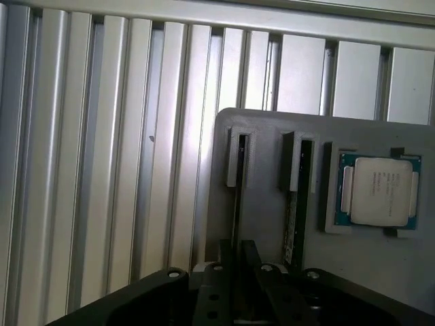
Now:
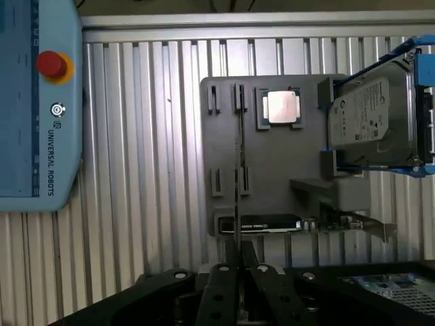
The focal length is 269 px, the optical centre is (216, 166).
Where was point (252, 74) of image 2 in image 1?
[323, 111]
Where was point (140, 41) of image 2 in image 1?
[108, 14]
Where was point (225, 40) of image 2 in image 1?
[280, 34]
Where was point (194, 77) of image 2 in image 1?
[207, 97]
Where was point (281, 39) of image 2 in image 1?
[391, 47]
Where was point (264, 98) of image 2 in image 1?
[346, 170]
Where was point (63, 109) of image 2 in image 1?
out of view
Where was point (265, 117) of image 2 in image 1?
[343, 208]
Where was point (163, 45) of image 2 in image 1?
[154, 28]
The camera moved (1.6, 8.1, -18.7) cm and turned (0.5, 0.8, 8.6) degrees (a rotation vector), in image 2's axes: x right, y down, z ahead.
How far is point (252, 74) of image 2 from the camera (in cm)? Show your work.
Same point in image 1: (323, 111)
Lens distortion: small
Without the rotation = (323, 111) rotated by (-0.5, -0.8, -8.6) degrees = (309, 99)
Shift in x = 309 - 252 = 57 px
Pixels from centre = 309 - 216 = 93 px
Depth = (focal length * move right - pixels from centre * move ahead) / shift = (269 * 1.6 - 93 * (-18.7)) / 57 = (430.4 - (-1739.1)) / 57 = 2169.5 / 57 = 38.1 cm
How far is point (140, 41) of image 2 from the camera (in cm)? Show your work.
Same point in image 1: (108, 14)
Lens distortion: small
Without the rotation = (108, 14) rotated by (-0.5, -0.8, -8.6) degrees = (83, 34)
Shift in x = 83 - 140 = -57 px
Pixels from centre = 83 - 216 = -133 px
Depth = (focal length * move right - pixels from centre * move ahead) / shift = (269 * 1.6 - (-133) * (-18.7)) / (-57) = (430.4 - 2487.1) / (-57) = -2056.7 / (-57) = 36.1 cm
